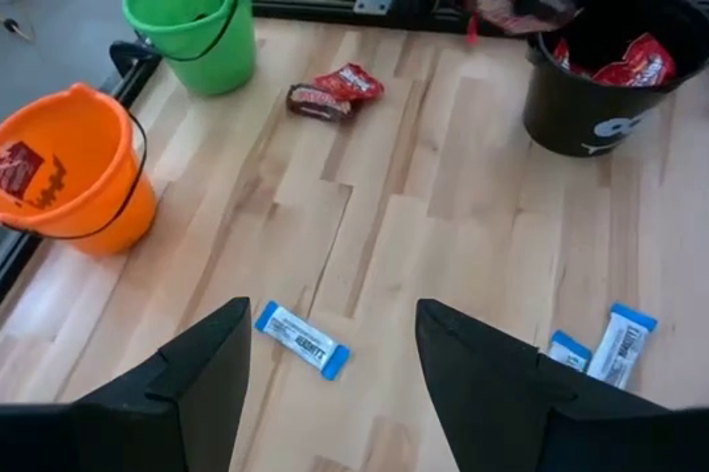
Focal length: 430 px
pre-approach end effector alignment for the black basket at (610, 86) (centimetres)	right by 26.7 / up by 5.7
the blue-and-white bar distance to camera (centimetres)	41.5
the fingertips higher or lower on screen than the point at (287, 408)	higher
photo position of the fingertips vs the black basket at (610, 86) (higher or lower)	lower
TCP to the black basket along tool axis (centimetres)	30.4
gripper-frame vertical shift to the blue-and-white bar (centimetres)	down by 17.6
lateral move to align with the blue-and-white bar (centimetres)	left by 0.5
